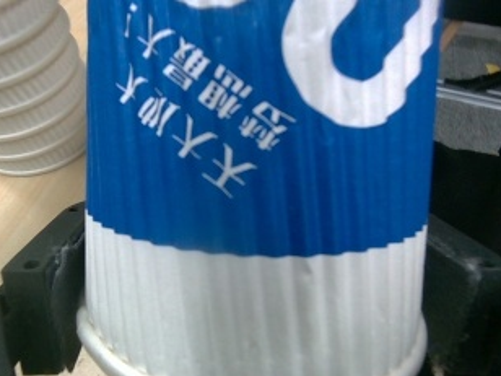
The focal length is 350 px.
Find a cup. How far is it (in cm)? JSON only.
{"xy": [251, 202], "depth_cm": 5.0}
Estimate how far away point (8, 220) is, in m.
0.186
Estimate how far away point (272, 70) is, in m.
0.046
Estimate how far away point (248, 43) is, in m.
0.045
